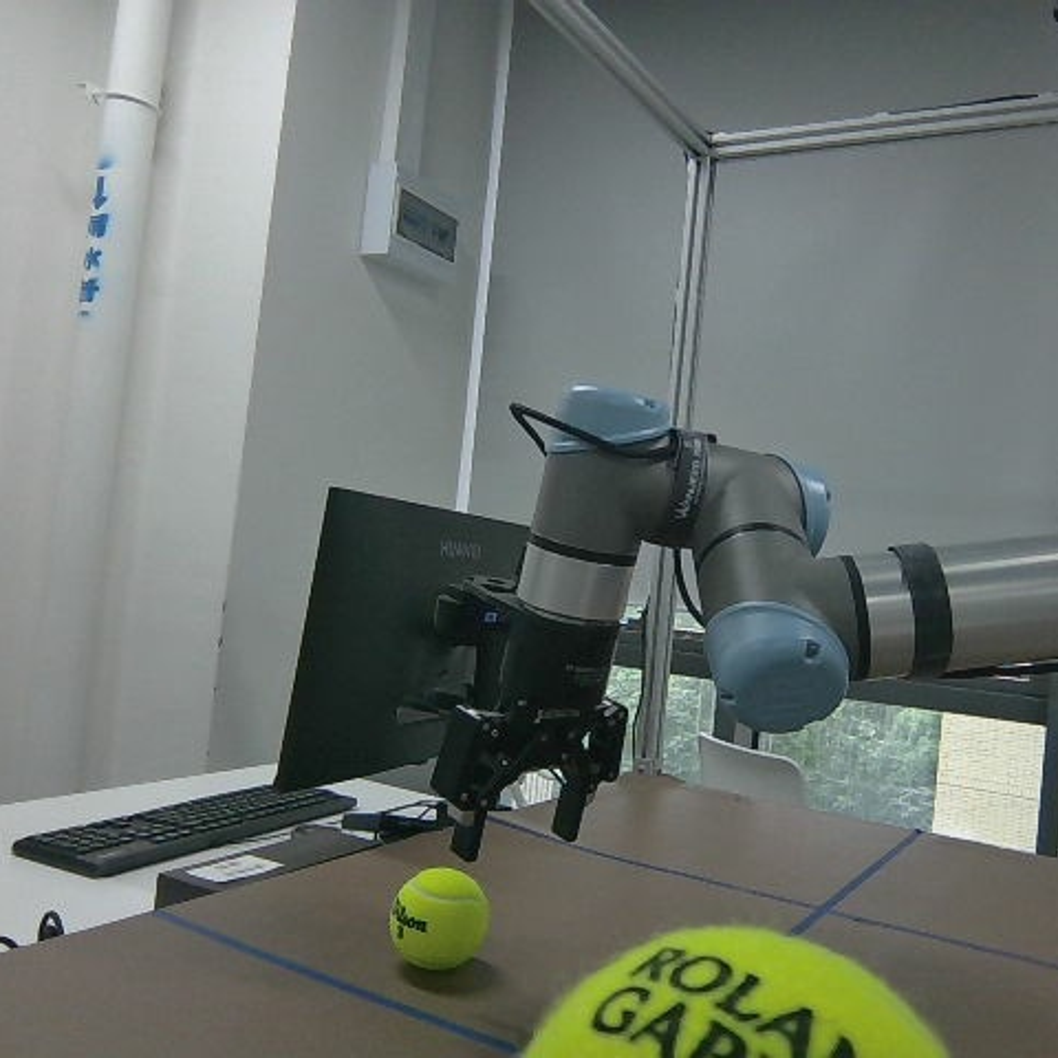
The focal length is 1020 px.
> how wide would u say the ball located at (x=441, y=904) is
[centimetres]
Probably around 6.7 cm.
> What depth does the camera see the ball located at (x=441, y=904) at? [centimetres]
It's about 70.6 cm away.
